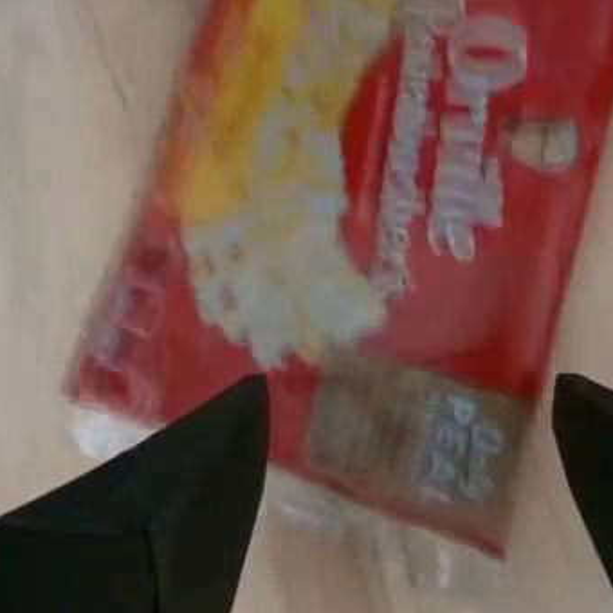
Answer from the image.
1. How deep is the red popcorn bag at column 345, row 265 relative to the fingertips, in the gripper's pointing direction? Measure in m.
0.022 m
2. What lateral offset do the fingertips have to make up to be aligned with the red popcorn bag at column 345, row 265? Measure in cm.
left 1.4 cm
